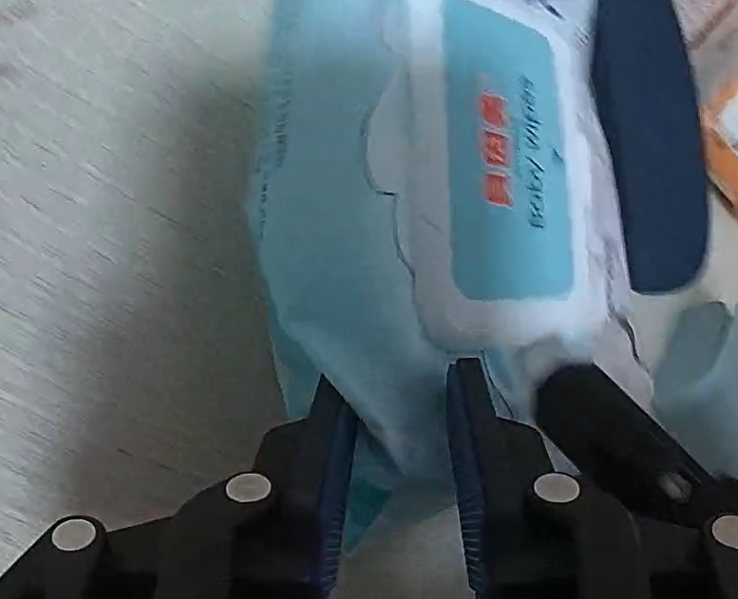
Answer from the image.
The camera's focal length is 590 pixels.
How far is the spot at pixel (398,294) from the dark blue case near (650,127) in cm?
17.2cm
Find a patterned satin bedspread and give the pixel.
Not found
